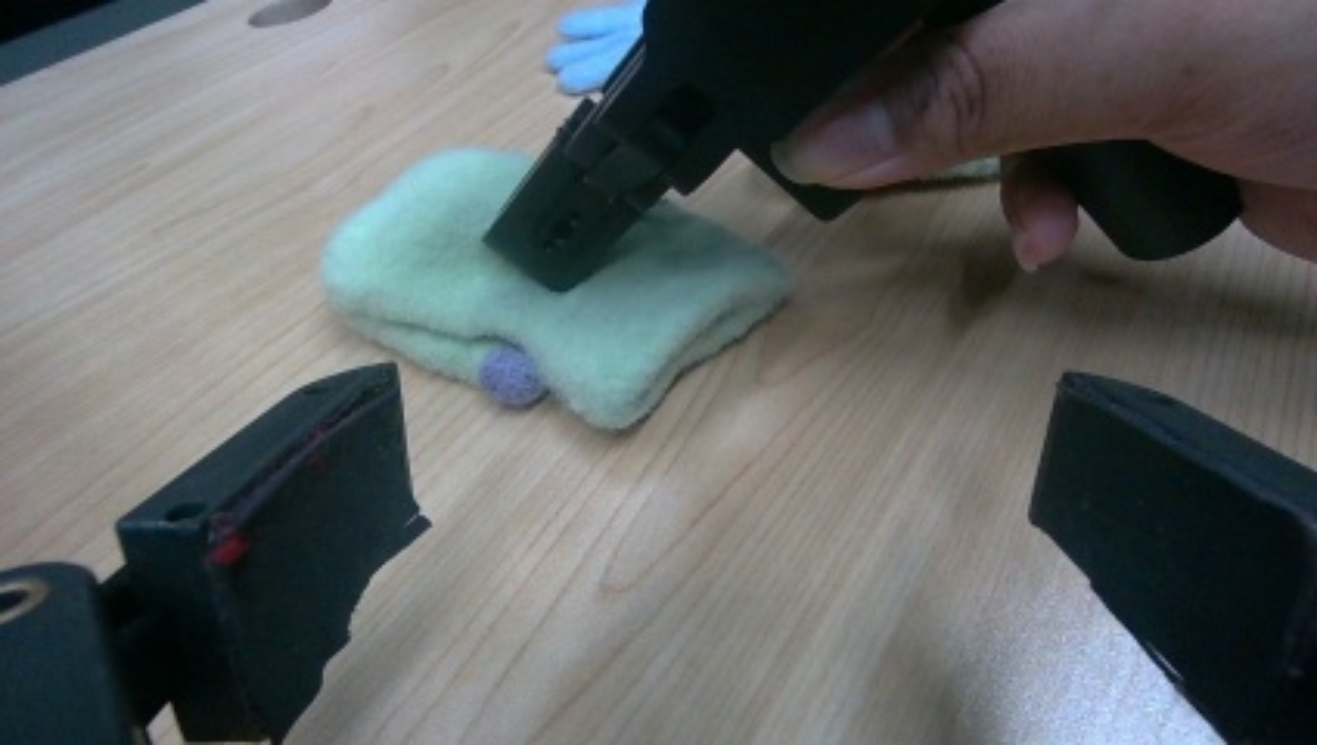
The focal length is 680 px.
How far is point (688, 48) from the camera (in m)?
0.108
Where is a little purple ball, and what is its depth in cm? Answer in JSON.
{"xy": [514, 386], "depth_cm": 15.6}
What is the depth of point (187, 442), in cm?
16.7
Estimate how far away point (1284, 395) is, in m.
0.137
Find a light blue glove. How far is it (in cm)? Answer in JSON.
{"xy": [588, 54], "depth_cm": 27.8}
